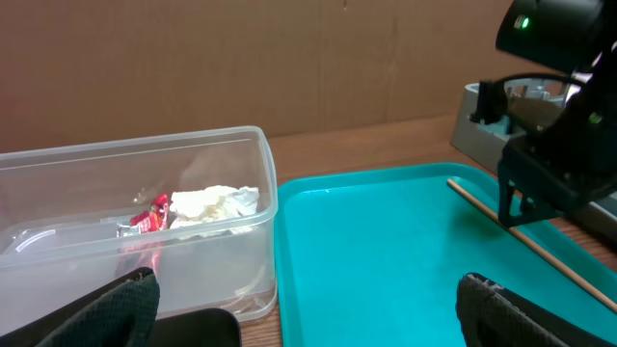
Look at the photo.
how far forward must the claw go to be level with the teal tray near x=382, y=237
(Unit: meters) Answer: About 0.218 m along the axis.
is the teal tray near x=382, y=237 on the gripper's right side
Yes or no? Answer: yes
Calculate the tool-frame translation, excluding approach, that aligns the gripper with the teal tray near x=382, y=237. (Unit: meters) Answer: It's 0.083 m right and 0.149 m down in the gripper's frame.
